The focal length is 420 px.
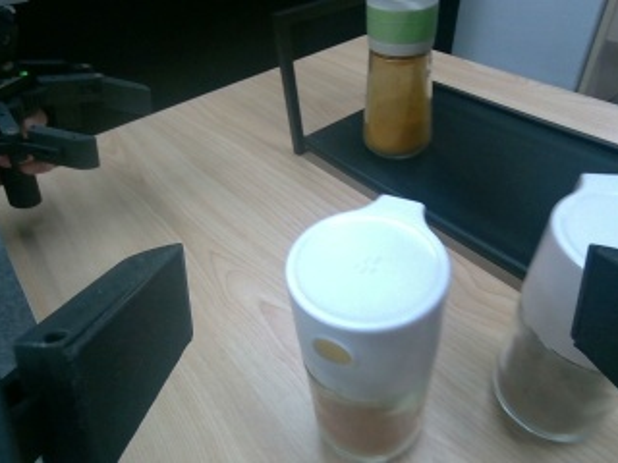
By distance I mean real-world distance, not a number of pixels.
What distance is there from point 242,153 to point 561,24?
1506mm

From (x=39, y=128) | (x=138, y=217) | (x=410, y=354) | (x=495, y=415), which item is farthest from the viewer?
(x=138, y=217)

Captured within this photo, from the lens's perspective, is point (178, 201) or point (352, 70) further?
point (352, 70)

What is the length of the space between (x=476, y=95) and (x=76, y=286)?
485mm

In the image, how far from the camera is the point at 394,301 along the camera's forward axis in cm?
15.5

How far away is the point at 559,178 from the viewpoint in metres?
0.380

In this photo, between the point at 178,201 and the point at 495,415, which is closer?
the point at 495,415

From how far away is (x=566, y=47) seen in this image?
1.479 m

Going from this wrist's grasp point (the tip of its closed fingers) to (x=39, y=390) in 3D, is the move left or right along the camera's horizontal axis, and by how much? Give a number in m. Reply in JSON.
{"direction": "left", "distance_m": 0.056}

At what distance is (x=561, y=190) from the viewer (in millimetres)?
368

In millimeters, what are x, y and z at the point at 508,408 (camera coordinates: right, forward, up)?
(116, 233, -102)

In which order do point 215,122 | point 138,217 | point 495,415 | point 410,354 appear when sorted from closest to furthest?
point 410,354 → point 495,415 → point 138,217 → point 215,122

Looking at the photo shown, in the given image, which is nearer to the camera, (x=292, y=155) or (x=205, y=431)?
(x=205, y=431)

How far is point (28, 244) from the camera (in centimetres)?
41.9

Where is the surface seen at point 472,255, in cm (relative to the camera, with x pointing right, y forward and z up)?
(13.3, 33.3, -2.0)

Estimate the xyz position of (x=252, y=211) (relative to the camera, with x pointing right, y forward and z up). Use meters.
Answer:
(-0.055, 0.423, 0.020)

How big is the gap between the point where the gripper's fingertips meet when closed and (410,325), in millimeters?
52

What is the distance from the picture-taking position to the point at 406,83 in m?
0.375

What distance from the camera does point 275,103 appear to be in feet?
2.000

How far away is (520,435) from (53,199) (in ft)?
1.600

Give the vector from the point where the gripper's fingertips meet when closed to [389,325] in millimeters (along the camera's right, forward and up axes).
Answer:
(11, 38, -27)

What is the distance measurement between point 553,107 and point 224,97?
1.505ft

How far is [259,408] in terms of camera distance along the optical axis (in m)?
0.267

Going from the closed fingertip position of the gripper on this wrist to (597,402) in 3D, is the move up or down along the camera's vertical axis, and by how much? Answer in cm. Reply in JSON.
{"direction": "down", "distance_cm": 7.6}

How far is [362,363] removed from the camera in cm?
16.1

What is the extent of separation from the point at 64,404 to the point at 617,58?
2108mm

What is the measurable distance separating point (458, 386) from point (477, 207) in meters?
0.169
